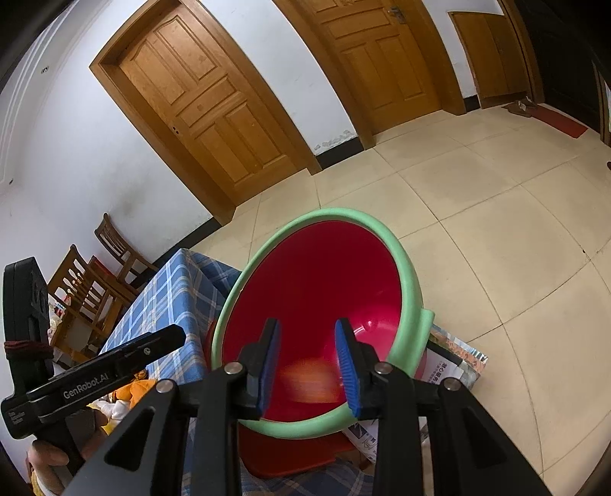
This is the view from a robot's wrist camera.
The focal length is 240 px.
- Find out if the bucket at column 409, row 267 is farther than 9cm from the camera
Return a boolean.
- true
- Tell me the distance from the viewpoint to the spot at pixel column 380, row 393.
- approximately 7.1cm
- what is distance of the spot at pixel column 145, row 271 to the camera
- approximately 224.7cm
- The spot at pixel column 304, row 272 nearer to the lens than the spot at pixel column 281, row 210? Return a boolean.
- true
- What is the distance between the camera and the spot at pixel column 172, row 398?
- approximately 6.0cm
